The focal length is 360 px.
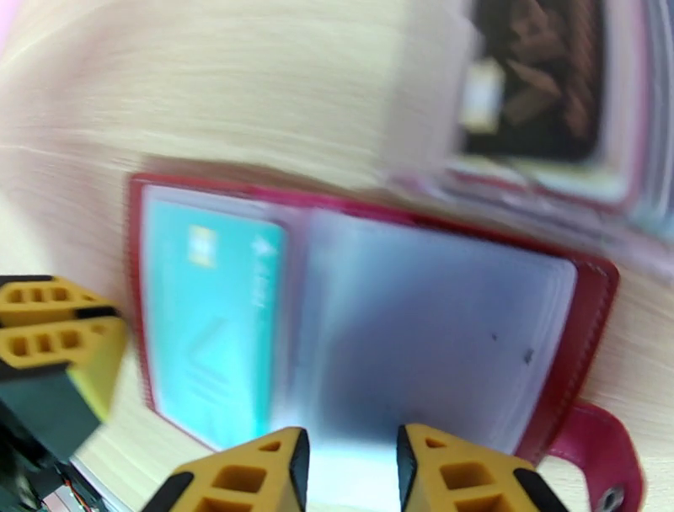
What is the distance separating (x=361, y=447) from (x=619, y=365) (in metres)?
0.082

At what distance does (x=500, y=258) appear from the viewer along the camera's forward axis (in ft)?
0.246

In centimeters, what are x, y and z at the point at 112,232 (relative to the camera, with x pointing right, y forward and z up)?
(-10.0, 12.4, 1.4)

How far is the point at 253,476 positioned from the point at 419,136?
9.1 centimetres

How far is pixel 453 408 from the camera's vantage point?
84 millimetres

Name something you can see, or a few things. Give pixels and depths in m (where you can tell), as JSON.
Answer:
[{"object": "dark brown credit card", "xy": [540, 83]}, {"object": "teal credit card", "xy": [210, 328], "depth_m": 0.101}, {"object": "dark-red card holder", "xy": [590, 321], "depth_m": 0.073}]

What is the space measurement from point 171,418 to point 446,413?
0.110 meters

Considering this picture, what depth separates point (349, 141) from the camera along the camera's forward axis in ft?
0.290

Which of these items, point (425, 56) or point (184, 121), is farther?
point (184, 121)

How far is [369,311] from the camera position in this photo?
0.282ft

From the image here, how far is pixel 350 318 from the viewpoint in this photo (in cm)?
8.8

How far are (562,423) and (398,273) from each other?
0.065 m

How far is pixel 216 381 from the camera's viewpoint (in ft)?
0.344

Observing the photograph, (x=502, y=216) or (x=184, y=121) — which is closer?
(x=502, y=216)

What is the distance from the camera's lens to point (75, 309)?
0.108 meters

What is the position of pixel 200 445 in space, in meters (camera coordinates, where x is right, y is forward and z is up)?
(-0.066, 0.133, -0.082)

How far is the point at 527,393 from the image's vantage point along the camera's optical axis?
0.078 metres
